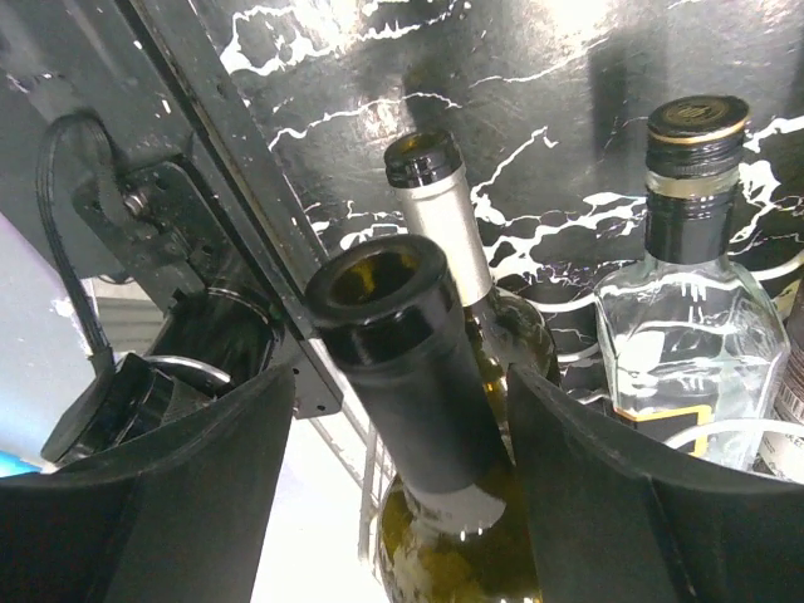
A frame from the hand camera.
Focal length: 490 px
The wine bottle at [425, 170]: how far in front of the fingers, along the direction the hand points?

6.5 centimeters or so.

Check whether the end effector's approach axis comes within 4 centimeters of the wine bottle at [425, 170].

yes

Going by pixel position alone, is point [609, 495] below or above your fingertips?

In the camera image, point [609, 495] is below the fingertips.

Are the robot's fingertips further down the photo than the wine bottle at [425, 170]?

Yes.

